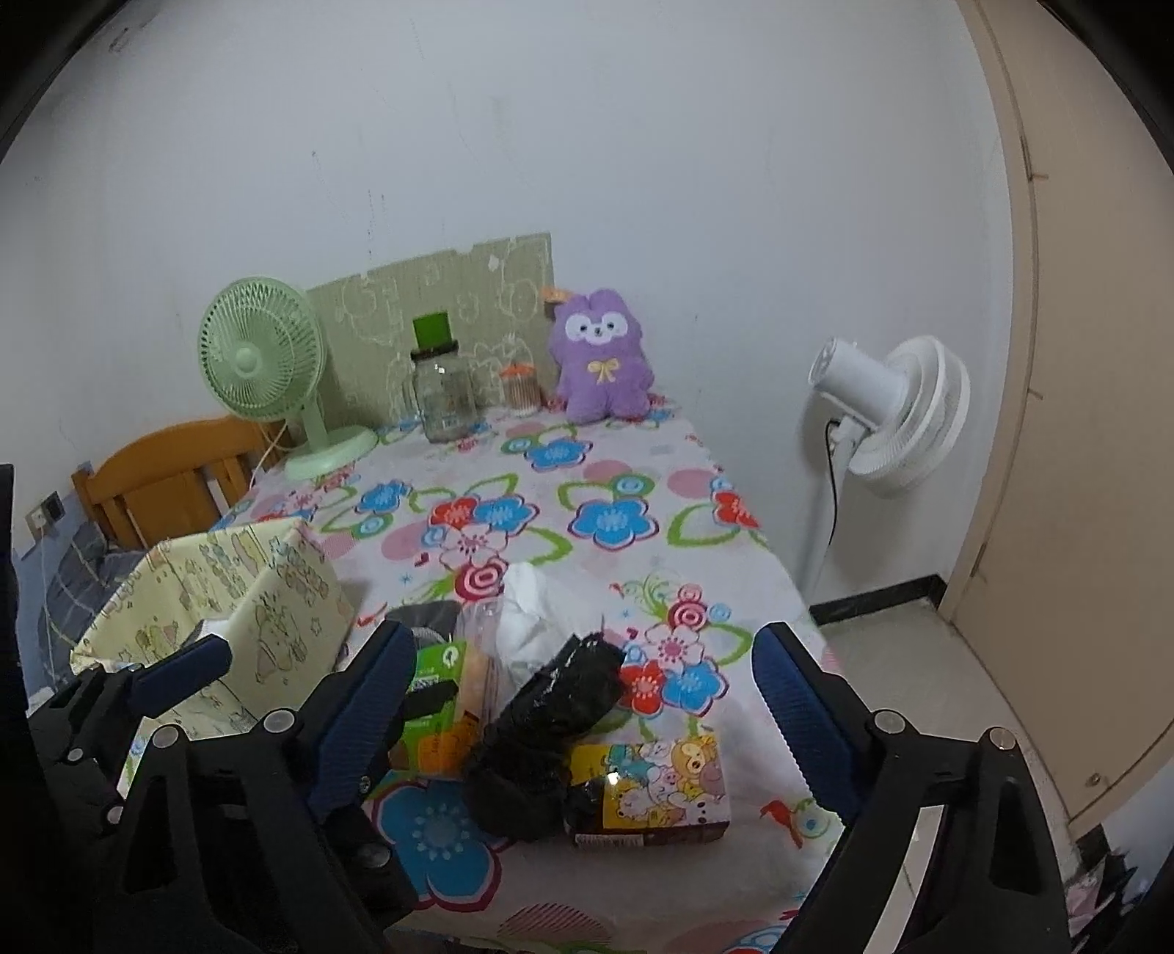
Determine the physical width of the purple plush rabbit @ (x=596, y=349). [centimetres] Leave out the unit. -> 12.1
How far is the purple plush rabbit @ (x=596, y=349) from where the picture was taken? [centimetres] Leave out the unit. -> 61.3
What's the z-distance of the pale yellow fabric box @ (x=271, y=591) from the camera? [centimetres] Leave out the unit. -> 22.5
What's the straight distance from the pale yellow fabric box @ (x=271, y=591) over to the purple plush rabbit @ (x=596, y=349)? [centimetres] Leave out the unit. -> 51.7
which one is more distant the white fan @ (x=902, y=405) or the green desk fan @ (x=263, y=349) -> white fan
